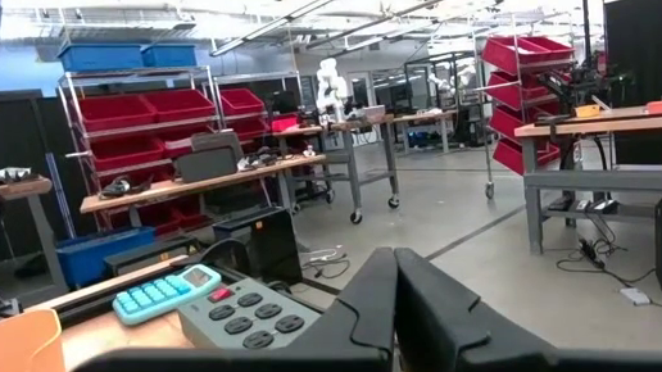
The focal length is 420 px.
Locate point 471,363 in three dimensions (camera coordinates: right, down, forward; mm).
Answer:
(19, 24, 54)

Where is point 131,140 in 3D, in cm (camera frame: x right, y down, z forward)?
(-155.9, -35.7, 335.1)

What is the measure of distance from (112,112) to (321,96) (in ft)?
5.435

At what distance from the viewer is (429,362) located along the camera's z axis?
0.072 meters

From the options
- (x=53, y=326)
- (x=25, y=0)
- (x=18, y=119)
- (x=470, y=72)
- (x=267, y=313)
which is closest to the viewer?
(x=267, y=313)

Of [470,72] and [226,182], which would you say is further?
[470,72]

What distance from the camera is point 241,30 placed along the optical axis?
5024 millimetres

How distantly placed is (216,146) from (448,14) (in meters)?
3.527

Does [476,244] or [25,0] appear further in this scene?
[25,0]

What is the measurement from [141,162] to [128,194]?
0.463m

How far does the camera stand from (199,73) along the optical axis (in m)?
3.856

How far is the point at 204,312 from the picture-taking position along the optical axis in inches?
20.70

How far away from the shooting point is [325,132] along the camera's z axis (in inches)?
142.46

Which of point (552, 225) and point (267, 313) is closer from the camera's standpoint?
point (267, 313)

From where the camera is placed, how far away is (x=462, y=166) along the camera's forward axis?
504.7 centimetres

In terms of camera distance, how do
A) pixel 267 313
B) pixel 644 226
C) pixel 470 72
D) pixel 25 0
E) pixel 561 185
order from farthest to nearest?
1. pixel 470 72
2. pixel 25 0
3. pixel 644 226
4. pixel 561 185
5. pixel 267 313

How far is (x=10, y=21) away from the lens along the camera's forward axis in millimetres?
3849

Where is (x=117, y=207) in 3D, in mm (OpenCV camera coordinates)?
(-1338, 133, 2683)

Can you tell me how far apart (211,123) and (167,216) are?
925 mm

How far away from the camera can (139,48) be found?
3.404 metres

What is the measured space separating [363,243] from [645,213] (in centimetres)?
177.7

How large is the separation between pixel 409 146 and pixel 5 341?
5975 mm

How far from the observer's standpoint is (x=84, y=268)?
229.9 centimetres
